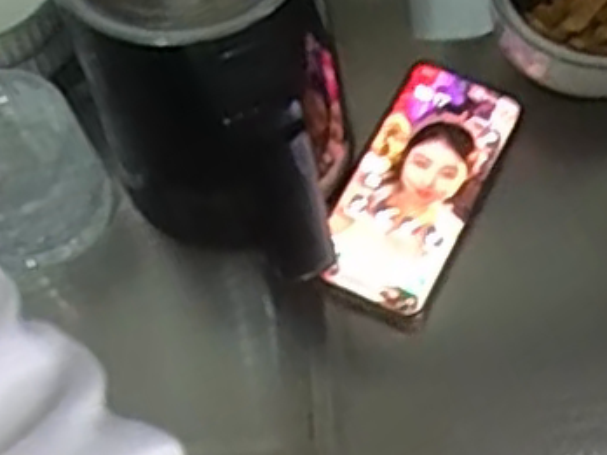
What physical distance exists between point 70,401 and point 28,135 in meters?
0.35

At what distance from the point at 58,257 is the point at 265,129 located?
216 millimetres

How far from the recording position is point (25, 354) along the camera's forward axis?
31.4 cm

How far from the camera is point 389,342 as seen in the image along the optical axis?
110.8cm

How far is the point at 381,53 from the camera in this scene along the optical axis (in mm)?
776

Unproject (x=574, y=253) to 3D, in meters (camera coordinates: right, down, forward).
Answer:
(0.289, 0.028, 1.084)

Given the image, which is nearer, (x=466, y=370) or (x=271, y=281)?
(x=271, y=281)

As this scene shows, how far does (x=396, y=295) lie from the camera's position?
576 millimetres

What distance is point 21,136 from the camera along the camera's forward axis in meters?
0.62

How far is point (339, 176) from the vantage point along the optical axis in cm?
61.1

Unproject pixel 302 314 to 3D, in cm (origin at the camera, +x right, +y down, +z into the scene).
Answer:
(0.0, 5.0, 60.1)

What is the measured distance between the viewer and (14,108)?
60.7 cm

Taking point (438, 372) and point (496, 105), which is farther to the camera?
point (438, 372)

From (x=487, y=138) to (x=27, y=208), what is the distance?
261mm

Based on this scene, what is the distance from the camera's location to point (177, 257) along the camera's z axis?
629 millimetres

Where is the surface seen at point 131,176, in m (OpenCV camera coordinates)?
(-0.100, -0.030, 0.634)

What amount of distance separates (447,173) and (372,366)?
0.54m

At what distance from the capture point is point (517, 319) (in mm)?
1119

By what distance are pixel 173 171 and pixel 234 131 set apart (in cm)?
9.5

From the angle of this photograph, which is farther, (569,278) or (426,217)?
(569,278)

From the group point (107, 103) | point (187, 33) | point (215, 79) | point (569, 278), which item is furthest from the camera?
point (569, 278)

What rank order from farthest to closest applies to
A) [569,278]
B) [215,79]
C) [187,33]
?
[569,278] → [215,79] → [187,33]

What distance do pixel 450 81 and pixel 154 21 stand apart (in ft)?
0.77
